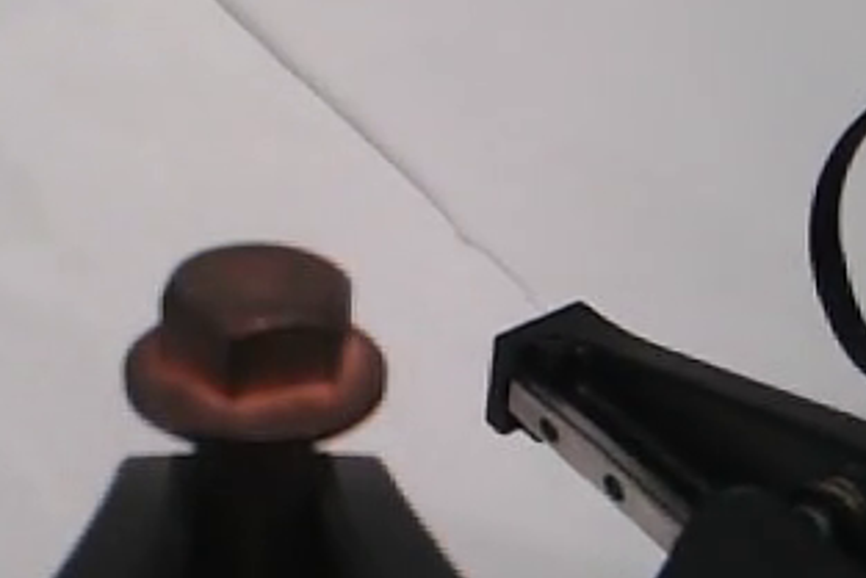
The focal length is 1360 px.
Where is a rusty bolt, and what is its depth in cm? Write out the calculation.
Pixel: (253, 355)
Opposite edges: (255, 244), (255, 441)
Size in the image = 441 - 244 = 197 px
Actual size ≈ 1.5 cm
Depth = focal length · actual size / size in the image = 1360 · 1.5 / 197 = 10.4 cm
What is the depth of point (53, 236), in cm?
64.2
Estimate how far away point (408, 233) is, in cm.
80.3
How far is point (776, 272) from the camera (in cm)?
73.4
